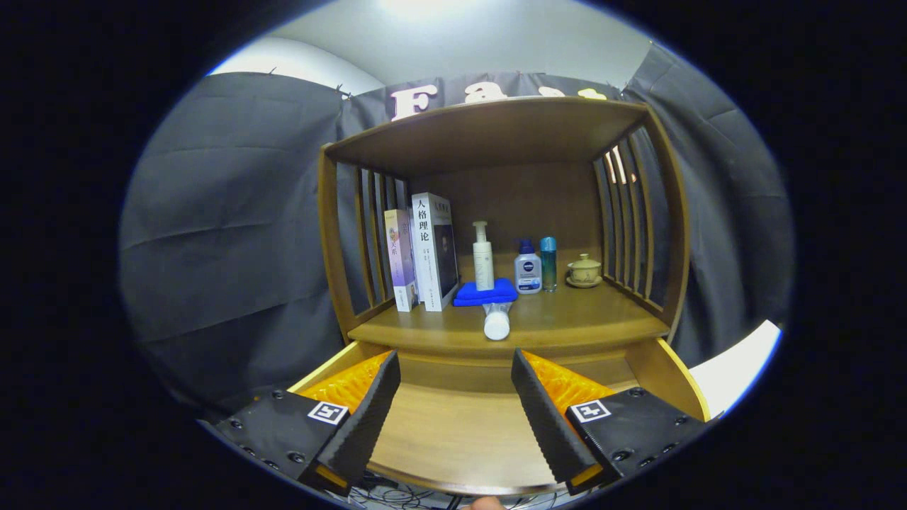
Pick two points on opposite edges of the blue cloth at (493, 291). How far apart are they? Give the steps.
Actual size ≈ 12.5 cm
Opposite edges: (456, 295), (515, 289)
Apparent size = sqrt((515 - 456)^2 + (295 - 289)^2) = 59 px
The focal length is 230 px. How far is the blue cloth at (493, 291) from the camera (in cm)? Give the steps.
Depth = focal length * actual size / apparent size = 230 * 12.5 / 59 = 48.7 cm
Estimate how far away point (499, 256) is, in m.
0.615
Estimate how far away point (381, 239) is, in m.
0.500
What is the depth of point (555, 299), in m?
0.446
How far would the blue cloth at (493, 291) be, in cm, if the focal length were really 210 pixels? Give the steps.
Depth = focal length * actual size / apparent size = 210 * 12.5 / 59 = 44.5 cm
